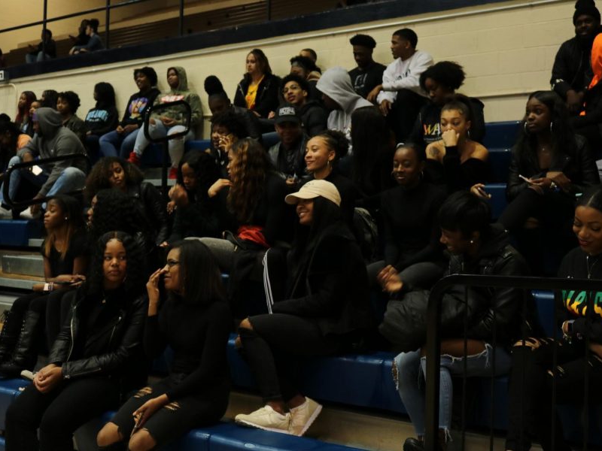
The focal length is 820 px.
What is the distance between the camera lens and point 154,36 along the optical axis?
13113 millimetres

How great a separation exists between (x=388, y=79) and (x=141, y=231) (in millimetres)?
2536

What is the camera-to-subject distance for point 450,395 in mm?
3277

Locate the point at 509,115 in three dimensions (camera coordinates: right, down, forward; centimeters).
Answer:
(172, -91, 670)

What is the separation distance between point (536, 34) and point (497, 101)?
2.01 feet

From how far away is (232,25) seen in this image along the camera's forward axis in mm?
12022

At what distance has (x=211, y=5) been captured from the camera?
13.1 m

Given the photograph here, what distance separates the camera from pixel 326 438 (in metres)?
4.04

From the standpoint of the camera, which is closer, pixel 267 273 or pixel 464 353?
pixel 464 353

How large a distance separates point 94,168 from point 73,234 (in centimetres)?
67

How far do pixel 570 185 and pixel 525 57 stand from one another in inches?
108

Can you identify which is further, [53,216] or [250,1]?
[250,1]

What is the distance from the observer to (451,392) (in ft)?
10.8

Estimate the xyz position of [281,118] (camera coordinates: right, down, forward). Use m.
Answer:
(-0.14, -0.75, 5.71)

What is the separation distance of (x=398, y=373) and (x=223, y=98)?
4.83 meters

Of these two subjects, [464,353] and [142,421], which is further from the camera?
[142,421]

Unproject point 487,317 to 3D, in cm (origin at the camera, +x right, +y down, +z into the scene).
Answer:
(77, 38, 338)

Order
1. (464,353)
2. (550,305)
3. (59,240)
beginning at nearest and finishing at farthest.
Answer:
(464,353) < (550,305) < (59,240)

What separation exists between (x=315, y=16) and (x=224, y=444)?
536 cm

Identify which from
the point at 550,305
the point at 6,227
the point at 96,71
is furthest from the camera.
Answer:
the point at 96,71

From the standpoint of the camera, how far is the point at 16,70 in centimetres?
1087

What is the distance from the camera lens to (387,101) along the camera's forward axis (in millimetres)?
6154

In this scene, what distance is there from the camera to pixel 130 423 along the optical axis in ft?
12.8
